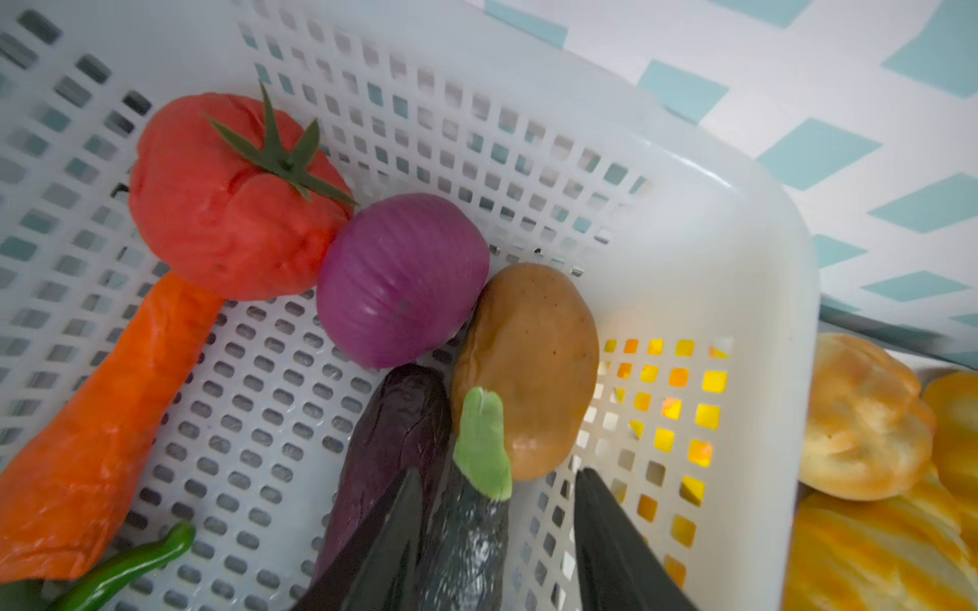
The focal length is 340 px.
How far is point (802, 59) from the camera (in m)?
0.107
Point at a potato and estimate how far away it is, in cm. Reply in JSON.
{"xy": [529, 365], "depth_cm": 13.1}
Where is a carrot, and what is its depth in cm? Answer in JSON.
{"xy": [100, 422], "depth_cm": 13.1}
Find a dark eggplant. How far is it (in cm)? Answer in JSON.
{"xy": [466, 539], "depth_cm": 11.0}
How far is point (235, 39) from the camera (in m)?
0.131
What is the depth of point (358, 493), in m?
0.126
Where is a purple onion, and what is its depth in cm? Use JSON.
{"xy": [402, 280], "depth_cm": 12.1}
